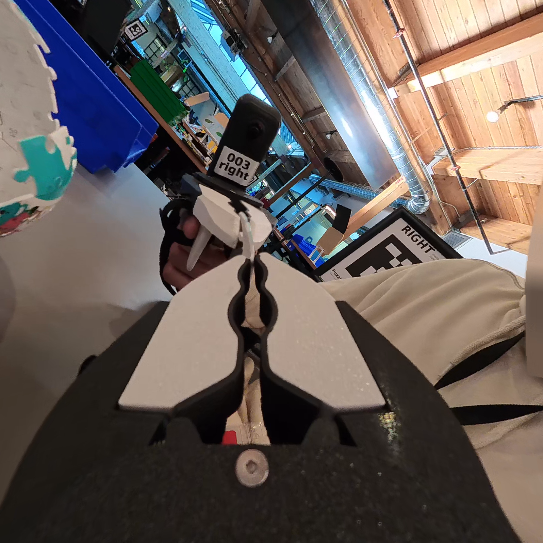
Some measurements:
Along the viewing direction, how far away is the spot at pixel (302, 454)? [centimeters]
5.1
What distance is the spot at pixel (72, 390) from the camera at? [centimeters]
6.3
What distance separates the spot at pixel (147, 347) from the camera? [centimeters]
7.5
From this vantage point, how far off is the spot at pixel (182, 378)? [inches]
2.6
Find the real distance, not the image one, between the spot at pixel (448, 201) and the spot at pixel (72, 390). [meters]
5.557
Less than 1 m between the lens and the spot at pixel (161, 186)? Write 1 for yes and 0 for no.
0
